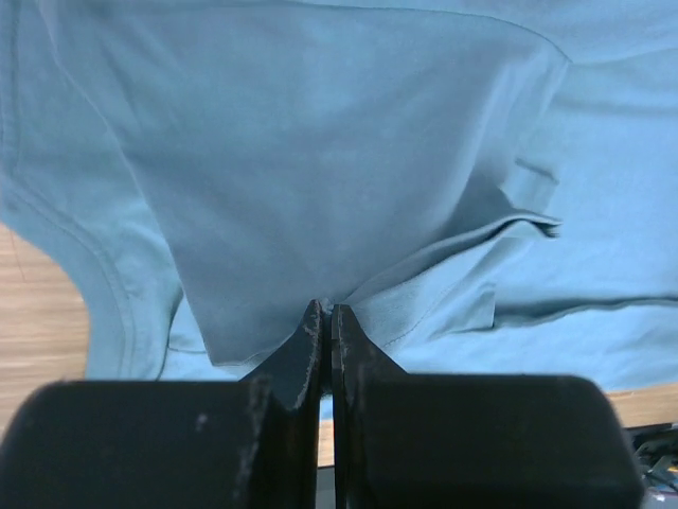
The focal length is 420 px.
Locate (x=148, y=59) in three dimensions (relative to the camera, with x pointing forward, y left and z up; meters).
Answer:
(0.185, 0.086, 0.088)

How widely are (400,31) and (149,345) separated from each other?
24.5 centimetres

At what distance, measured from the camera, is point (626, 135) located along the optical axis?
0.838 feet

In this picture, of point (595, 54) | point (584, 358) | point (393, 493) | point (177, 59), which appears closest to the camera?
point (393, 493)

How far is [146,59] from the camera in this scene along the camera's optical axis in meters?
0.18

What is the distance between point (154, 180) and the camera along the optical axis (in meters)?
0.21

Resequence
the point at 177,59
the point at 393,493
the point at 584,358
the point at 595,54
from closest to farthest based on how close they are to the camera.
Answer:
the point at 393,493 → the point at 177,59 → the point at 595,54 → the point at 584,358

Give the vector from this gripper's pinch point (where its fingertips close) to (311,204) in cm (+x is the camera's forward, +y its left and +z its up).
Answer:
(8.4, 1.2, 4.8)

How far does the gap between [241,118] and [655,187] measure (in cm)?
27.7

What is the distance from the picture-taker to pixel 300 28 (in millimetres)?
187

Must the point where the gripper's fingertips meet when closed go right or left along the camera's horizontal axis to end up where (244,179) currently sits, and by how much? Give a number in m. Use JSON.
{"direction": "left", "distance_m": 0.048}

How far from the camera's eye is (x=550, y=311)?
33.6 cm

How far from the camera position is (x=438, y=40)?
0.20m

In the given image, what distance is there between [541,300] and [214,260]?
25.0 centimetres

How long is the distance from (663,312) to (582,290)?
0.10 meters

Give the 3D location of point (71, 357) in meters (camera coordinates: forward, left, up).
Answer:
(0.277, 0.180, -0.068)

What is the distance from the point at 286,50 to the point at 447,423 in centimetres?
19.5

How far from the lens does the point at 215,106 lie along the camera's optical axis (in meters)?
0.20

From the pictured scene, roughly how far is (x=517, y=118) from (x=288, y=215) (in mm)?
139

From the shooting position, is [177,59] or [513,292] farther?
[513,292]

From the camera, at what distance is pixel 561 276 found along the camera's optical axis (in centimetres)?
31.4

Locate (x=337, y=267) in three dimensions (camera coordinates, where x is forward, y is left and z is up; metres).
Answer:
(0.252, 0.002, -0.007)

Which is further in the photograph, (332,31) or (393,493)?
(332,31)

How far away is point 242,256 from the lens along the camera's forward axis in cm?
23.8

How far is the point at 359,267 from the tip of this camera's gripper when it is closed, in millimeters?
106

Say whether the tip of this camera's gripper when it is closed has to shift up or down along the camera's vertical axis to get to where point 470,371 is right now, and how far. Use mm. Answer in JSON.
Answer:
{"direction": "down", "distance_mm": 80}
